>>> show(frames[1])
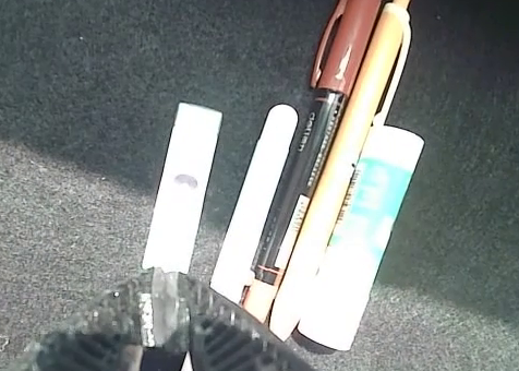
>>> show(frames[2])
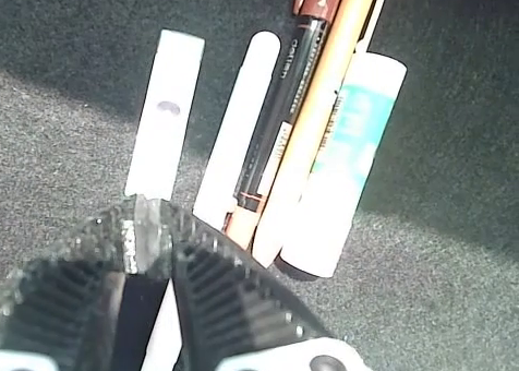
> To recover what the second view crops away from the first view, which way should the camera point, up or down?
Up.
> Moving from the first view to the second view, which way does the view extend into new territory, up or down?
Down.
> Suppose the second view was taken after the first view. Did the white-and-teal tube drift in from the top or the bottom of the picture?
The bottom.
